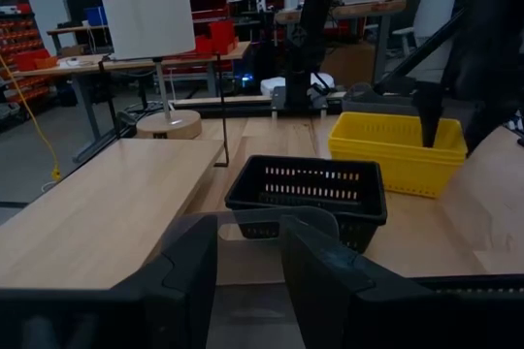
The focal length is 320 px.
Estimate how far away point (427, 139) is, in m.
0.396
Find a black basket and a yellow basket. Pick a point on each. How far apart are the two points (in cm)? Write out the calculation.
Black basket: at (279, 180), depth ≈ 41.9 cm
Yellow basket: at (413, 173), depth ≈ 38.6 cm
Offset in the image plane ≈ 16.1 cm
Depth offset = 41.9 − 38.6 = 3.3 cm
Total distance = √(offset in the image plane² + depth offset²) = √(16.1² + 3.3²) = 16.4 cm
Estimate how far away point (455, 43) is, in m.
0.359
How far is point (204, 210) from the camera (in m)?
0.424
